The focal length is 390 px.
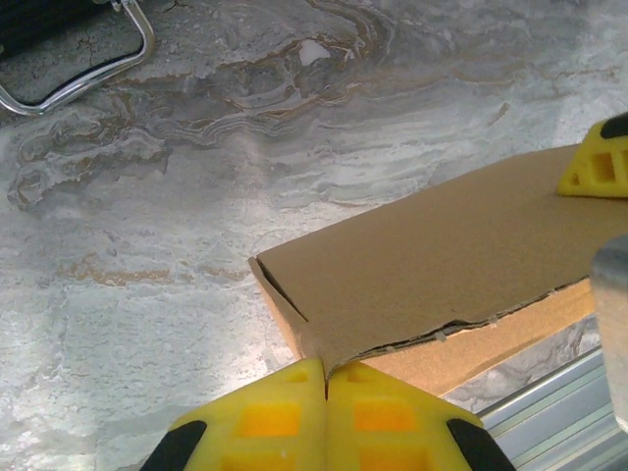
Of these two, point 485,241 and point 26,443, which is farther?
point 26,443

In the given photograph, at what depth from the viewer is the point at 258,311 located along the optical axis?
266 millimetres

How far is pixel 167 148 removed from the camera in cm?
26.2

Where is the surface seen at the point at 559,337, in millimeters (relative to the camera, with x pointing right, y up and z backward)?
(184, -77, -291)

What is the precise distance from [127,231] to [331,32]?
0.201m

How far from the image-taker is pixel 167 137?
262mm

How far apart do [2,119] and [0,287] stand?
0.110m

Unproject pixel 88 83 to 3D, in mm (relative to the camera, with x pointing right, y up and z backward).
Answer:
(-150, 99, -248)

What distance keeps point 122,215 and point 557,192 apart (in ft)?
0.823

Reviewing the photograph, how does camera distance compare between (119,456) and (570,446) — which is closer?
(119,456)

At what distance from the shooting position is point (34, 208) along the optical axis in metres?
0.250

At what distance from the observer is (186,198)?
0.263 m

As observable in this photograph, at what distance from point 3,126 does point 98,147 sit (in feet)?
0.198

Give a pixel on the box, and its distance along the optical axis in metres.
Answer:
(451, 245), 0.133 metres

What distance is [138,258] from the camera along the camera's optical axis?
25.8cm

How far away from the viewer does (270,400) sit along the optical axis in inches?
2.76

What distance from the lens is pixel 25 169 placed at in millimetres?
250

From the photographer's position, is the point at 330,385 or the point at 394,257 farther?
the point at 394,257
